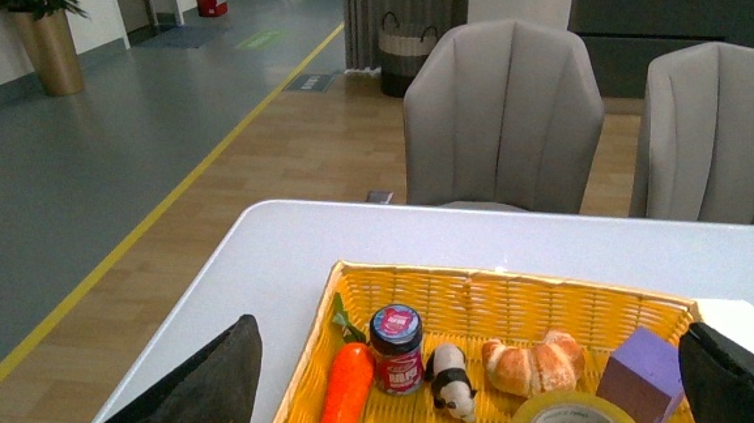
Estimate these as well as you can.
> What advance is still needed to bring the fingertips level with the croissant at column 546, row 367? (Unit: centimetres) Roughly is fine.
26 cm
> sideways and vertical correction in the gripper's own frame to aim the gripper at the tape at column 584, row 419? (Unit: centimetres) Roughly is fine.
right: 13 cm; down: 29 cm
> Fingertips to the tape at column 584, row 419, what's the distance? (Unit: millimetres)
382 mm
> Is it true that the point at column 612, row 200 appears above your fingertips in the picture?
yes
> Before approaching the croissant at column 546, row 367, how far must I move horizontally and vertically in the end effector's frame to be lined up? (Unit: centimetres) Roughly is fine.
right: 11 cm; down: 27 cm
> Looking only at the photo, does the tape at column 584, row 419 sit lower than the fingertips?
yes
